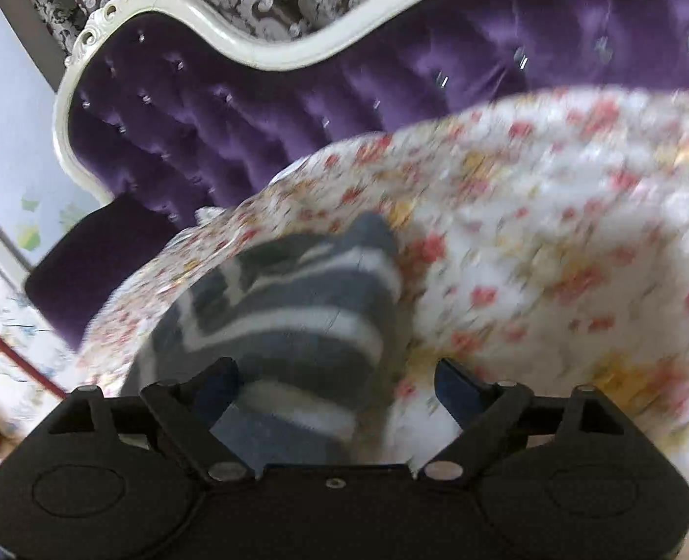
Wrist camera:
The distance between the lens and pixel [491, 141] is 28.3 cm.
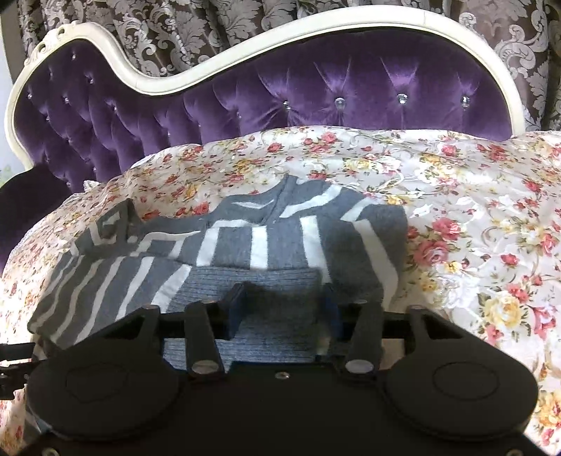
The distance between the lens and pixel [247, 258] is 18.6 cm.
